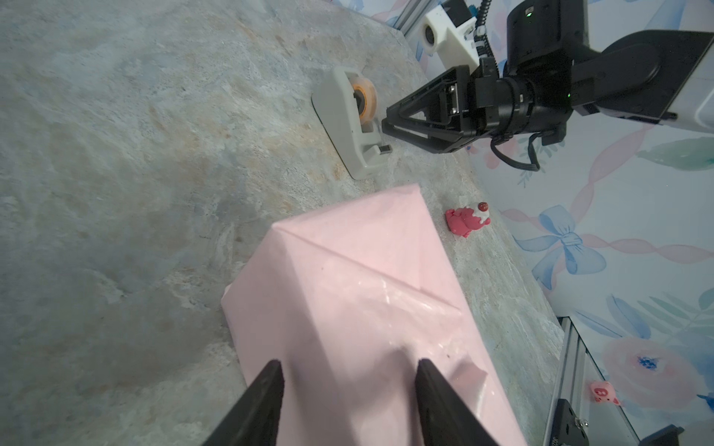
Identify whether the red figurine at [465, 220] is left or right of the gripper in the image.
Right
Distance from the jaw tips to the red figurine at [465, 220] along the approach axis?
Roughly 27.3 centimetres
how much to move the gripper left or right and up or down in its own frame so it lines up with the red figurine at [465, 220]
Right 16.8 centimetres, down 7.3 centimetres
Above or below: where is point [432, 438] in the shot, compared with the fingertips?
Below
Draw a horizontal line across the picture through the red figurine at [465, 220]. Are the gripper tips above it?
No
